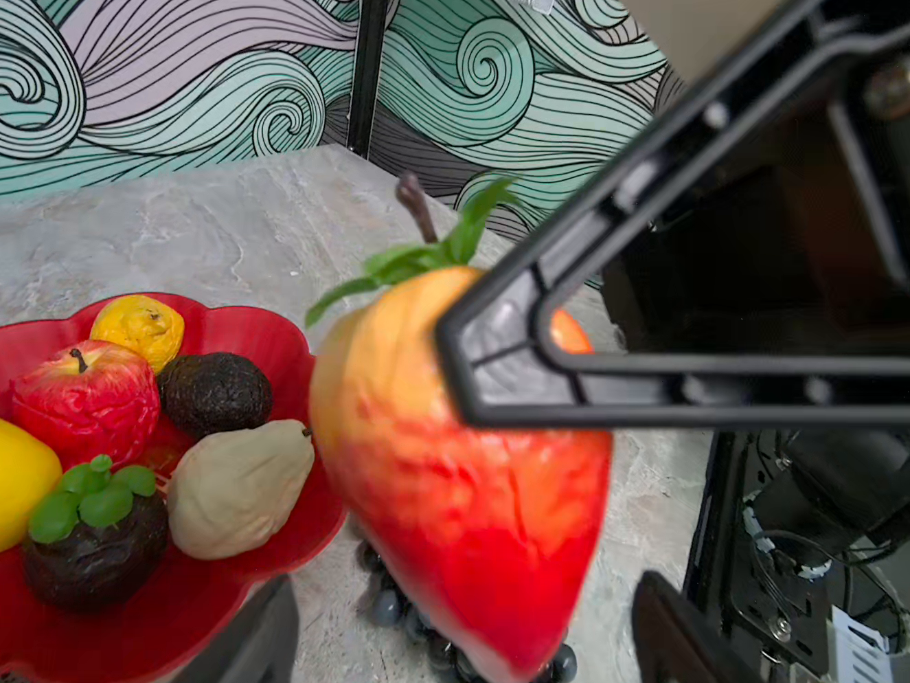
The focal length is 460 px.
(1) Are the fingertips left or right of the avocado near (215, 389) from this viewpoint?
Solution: Right.
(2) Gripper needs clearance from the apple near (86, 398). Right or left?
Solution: Right.
